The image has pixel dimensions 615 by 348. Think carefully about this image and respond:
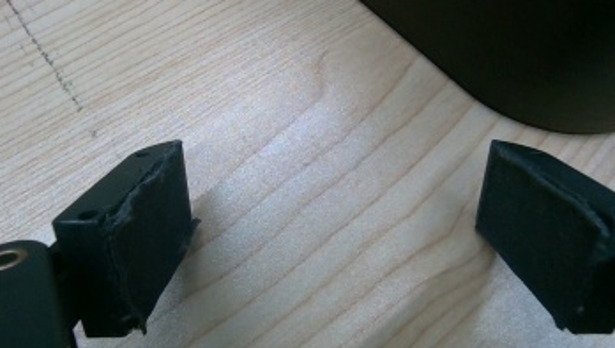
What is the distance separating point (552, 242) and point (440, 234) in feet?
0.104

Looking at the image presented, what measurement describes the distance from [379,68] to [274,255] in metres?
0.067

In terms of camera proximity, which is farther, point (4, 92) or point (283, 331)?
point (4, 92)

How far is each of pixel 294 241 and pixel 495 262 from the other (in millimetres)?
51

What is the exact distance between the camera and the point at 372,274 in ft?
0.312

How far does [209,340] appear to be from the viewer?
0.290 feet

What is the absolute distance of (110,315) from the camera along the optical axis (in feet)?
0.202

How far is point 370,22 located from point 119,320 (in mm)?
114

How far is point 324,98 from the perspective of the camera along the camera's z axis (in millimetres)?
117

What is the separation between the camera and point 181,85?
118 mm

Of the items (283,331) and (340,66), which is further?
(340,66)

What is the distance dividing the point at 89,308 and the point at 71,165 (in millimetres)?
60

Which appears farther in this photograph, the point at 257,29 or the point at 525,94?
the point at 257,29

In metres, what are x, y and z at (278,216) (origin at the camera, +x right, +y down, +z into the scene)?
(-0.008, 0.011, 0.101)

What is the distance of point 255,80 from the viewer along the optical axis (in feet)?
0.392

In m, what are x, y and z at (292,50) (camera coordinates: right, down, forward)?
(-0.005, -0.040, 0.125)

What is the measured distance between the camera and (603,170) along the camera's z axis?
10.8 centimetres

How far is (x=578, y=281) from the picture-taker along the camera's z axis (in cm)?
6.4

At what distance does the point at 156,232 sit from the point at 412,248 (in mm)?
61

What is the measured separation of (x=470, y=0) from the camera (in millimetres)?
97

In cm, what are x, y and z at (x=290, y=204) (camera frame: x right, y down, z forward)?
(-0.4, 0.8, 10.2)
